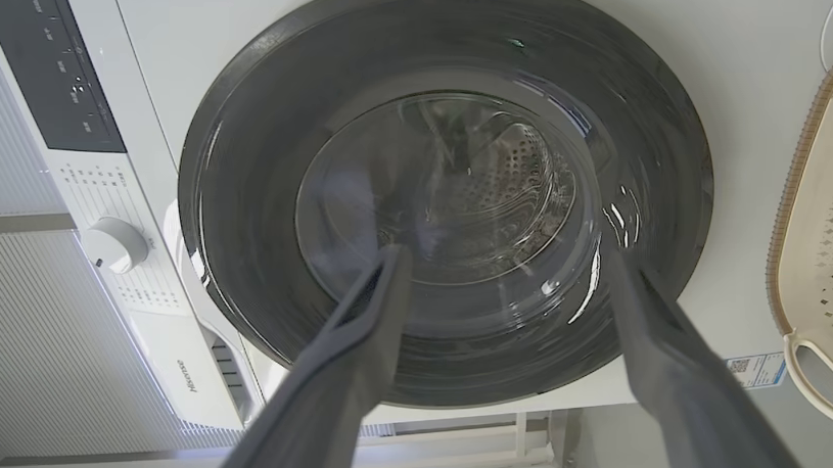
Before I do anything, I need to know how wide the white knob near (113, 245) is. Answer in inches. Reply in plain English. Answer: Width-wise, the white knob near (113, 245) comes in at 2.1 inches.
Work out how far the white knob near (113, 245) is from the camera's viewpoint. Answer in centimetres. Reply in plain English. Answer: From the lens, the white knob near (113, 245) is about 44.6 centimetres away.
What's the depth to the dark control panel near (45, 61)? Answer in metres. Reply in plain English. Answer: The dark control panel near (45, 61) appears at a camera distance of 0.370 metres.
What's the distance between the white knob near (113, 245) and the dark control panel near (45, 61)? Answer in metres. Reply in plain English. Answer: Measured point to point, the white knob near (113, 245) and the dark control panel near (45, 61) are 0.167 metres apart.
